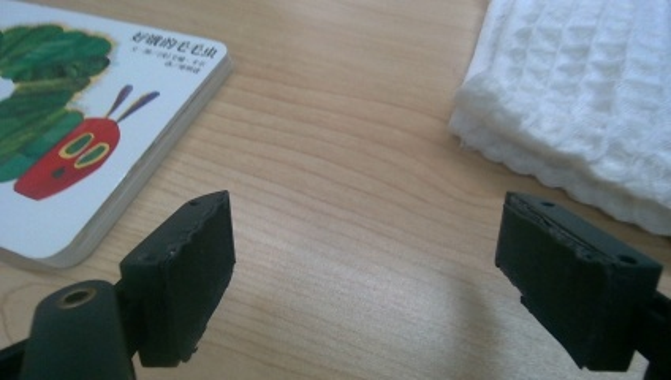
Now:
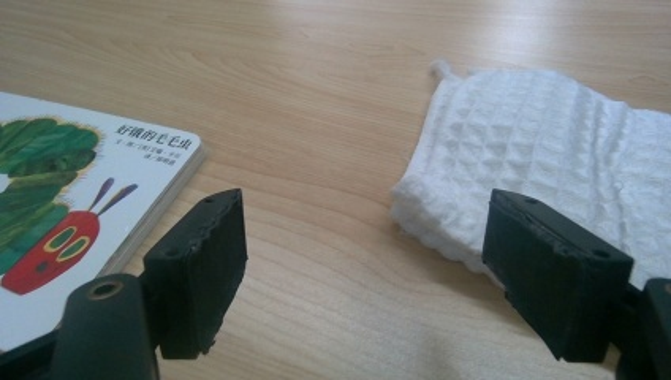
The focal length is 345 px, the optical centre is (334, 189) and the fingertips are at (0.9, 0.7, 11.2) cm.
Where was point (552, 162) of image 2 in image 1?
[653, 59]
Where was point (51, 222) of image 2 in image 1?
[65, 128]
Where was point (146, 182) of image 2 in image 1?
[168, 90]
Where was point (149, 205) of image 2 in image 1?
[173, 114]
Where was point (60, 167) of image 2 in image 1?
[71, 73]
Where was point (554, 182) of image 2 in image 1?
[657, 80]
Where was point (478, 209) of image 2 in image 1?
[558, 114]
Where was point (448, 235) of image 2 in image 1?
[530, 136]
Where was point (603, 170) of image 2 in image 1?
out of view
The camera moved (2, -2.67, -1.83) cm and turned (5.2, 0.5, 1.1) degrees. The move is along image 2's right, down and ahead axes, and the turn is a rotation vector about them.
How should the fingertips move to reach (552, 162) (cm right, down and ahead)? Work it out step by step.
In image 1: (653, 59)
Lens distortion: small
With the camera's turn undone = (653, 59) rotated by (-5.2, -0.5, -1.1) degrees = (636, 89)
Parallax in x = 636 - 552 = 84 px
Pixels from centre = 636 - 334 = 302 px
Depth = (focal length * move right - pixels from centre * move ahead) / parallax = (345 * 2 - 302 * (-1.83)) / 84 = (690 - (-552.66)) / 84 = 1242.66 / 84 = 14.8 cm
Right of the camera = (x - centre x) * depth / focal length = (552 - 334) * 14.8 / 345 = 9.4 cm
Down from the camera = (y - centre y) * depth / focal length = (162 - 189) * 14.8 / 345 = -1.2 cm
From the fingertips = (right, down, depth) - fingertips = (9.4, -1.2, 14.8) - (0.9, 0.7, 11.2) = (8.5, -1.9, 3.6) cm
Is that point where the fingertips would close? no
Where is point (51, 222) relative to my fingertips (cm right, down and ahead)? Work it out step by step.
In image 1: (65, 128)
Lens distortion: small
With the camera's turn undone = (65, 128) rotated by (-5.2, -0.5, -1.1) degrees = (62, 165)
Parallax in y = 165 - 222 = -57 px
Pixels from centre = 165 - 189 = -24 px
Depth = (focal length * move down - pixels from centre * move ahead) / parallax = (345 * (-2.67) - (-24) * (-1.83)) / (-57) = (-921.15 - 43.92) / (-57) = -965.07 / (-57) = 16.9 cm
Right of the camera = (x - centre x) * depth / focal length = (51 - 334) * 16.9 / 345 = -13.9 cm
Down from the camera = (y - centre y) * depth / focal length = (222 - 189) * 16.9 / 345 = 1.6 cm
From the fingertips = (right, down, depth) - fingertips = (-13.9, 1.6, 16.9) - (0.9, 0.7, 11.2) = (-14.8, 0.9, 5.7) cm
Is that point where the fingertips would close? no
